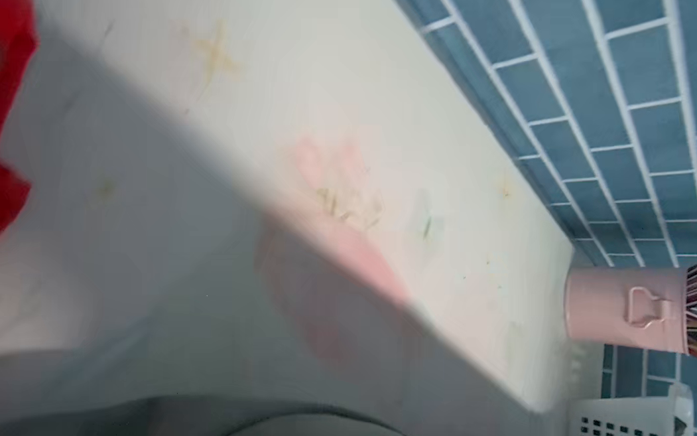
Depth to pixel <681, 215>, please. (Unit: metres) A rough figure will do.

0.57

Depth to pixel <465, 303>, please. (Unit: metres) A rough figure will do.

0.39

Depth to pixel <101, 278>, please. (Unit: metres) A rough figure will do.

0.15

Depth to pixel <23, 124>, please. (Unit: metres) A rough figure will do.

0.13

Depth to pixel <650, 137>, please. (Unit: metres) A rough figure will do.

0.45

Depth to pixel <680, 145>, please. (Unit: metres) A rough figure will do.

0.45

